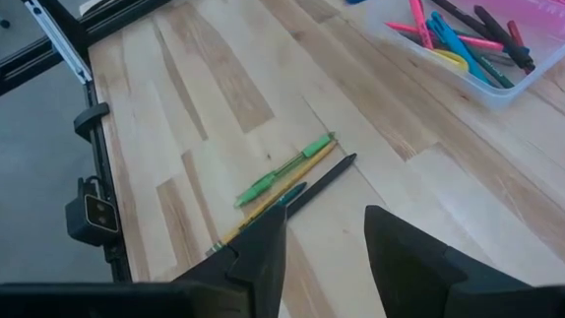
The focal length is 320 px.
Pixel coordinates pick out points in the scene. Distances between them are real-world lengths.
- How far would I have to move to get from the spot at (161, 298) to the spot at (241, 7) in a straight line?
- 60.2 cm
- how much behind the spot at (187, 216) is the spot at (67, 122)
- 17.4 cm
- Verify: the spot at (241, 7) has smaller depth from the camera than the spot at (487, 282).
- nope
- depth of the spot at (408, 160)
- 33.4 cm
